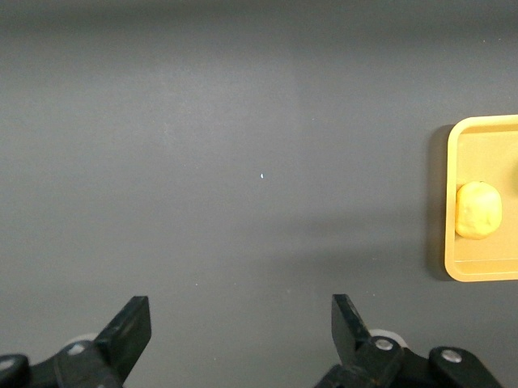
How many inches is the smooth yellow-tan oval potato from the camera along each axis? The axes are x right, y down, z forward; give signed x, y, z.

(12.9, 0.2, 18.4)

